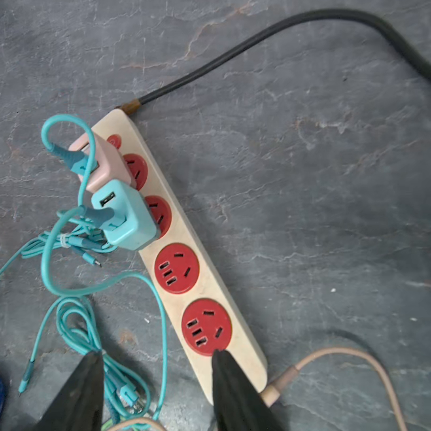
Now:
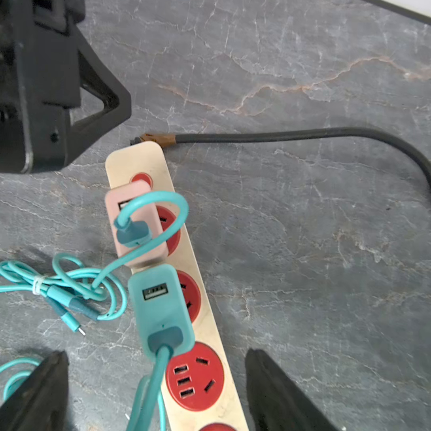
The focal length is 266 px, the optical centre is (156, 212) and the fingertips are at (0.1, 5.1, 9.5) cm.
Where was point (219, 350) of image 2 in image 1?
[192, 245]
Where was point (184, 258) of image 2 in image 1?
[153, 184]
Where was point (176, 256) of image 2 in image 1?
[147, 186]
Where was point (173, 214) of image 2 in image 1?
[140, 157]
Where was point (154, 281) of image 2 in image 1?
[105, 192]
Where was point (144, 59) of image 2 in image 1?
[108, 52]
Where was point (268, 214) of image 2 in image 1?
[228, 130]
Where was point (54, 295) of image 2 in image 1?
[72, 242]
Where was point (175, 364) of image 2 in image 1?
[159, 263]
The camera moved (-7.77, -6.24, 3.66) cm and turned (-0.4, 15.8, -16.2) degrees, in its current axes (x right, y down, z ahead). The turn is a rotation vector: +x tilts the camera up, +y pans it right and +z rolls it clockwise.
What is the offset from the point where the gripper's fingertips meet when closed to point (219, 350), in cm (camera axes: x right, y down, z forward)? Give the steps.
Same point in image 1: (192, 245)
Lens distortion: small
With the camera's turn undone = (192, 245) rotated by (0.4, -15.8, 16.2) degrees = (109, 242)
Shift in x = 109 - 219 = -110 px
Pixels from centre = 109 - 156 = -47 px
Depth = (focal length * move right - pixels from centre * move ahead) / shift = (266 * (-7.77) - (-47) * 3.66) / (-110) = (-2066.82 - (-172.02)) / (-110) = -1894.8 / (-110) = 17.2 cm
Right of the camera ≈ 4.1 cm
Down from the camera ≈ 8.4 cm
Offset = (right, down, depth) - fingertips = (4.1, 8.4, 17.2) - (0.1, 5.1, 9.5) = (4.0, 3.3, 7.7) cm
If I closed now, would that point be between the fingertips? no
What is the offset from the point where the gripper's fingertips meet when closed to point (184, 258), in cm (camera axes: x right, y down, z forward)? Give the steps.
Same point in image 1: (153, 184)
Lens distortion: small
With the camera's turn undone = (153, 184) rotated by (0.4, -15.8, 16.2) degrees = (87, 171)
Shift in x = 87 - 184 = -97 px
Pixels from centre = 87 - 156 = -69 px
Depth = (focal length * move right - pixels from centre * move ahead) / shift = (266 * (-7.77) - (-69) * 3.66) / (-97) = (-2066.82 - (-252.54)) / (-97) = -1814.28 / (-97) = 18.7 cm
Right of the camera ≈ 2.0 cm
Down from the camera ≈ 3.0 cm
Offset = (right, down, depth) - fingertips = (2.0, 3.0, 18.7) - (0.1, 5.1, 9.5) = (1.9, -2.1, 9.2) cm
If I closed now, would that point be between the fingertips? no
